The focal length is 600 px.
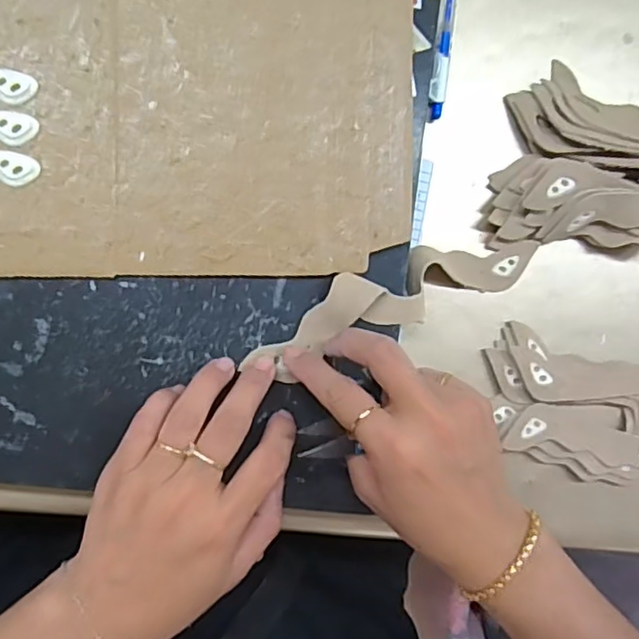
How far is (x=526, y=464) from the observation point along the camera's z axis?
393mm

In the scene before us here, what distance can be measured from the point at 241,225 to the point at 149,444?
124 mm

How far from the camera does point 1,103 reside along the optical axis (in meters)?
0.30

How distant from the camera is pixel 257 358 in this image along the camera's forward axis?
328mm

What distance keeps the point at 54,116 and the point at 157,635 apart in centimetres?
26.4

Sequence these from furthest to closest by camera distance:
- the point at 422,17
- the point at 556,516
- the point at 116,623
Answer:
the point at 556,516 → the point at 422,17 → the point at 116,623

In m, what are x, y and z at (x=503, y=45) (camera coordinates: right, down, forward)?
(0.116, -0.174, 0.385)

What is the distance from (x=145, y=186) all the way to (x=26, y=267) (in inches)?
2.95

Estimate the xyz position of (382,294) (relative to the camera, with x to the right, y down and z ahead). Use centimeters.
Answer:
(3.5, -1.4, 33.7)

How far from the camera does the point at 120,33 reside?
0.31m

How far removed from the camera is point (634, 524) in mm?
402

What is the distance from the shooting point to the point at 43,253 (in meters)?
0.31

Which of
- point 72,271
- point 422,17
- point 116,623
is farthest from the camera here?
point 422,17

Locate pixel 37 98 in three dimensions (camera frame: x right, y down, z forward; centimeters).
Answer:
(-14.6, -11.4, 30.2)

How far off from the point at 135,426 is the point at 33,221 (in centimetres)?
11.9

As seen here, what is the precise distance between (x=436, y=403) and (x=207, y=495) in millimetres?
119

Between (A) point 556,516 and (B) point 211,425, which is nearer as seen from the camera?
(B) point 211,425

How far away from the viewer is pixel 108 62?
1.015 feet

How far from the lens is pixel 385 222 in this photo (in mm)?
337

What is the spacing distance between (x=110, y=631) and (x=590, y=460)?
29.6cm

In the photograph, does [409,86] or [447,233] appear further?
[447,233]

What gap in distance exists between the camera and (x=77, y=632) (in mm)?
273

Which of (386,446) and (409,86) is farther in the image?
(409,86)
